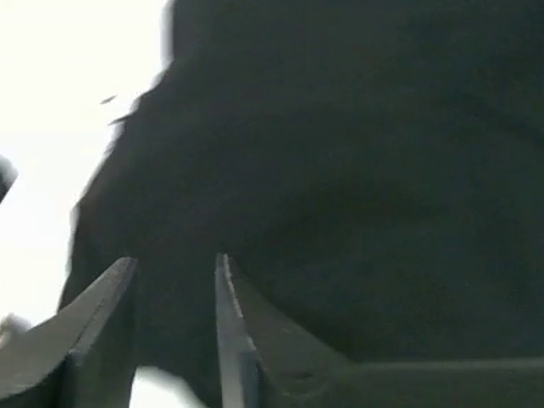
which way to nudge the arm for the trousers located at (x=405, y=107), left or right That's right.
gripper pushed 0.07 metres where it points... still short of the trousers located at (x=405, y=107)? yes
